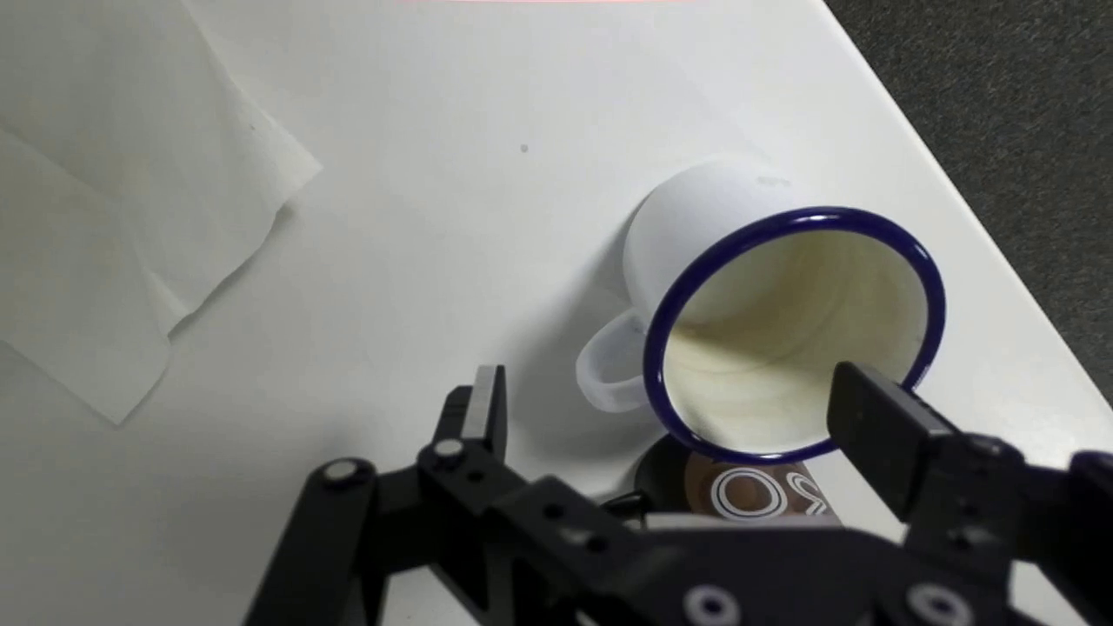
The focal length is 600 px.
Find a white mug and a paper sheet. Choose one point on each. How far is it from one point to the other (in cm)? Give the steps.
White mug: pixel (783, 289), depth ≈ 25.5 cm
Paper sheet: pixel (152, 170), depth ≈ 22.1 cm
Difference in the image plane ≈ 25.1 cm
Depth difference = 25.5 - 22.1 = 3.4 cm
Distance = √(difference in the image plane² + depth difference²) = √(25.1² + 3.4²) = 25.3 cm
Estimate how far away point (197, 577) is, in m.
0.332
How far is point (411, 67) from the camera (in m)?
0.210
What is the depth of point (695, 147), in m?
0.230
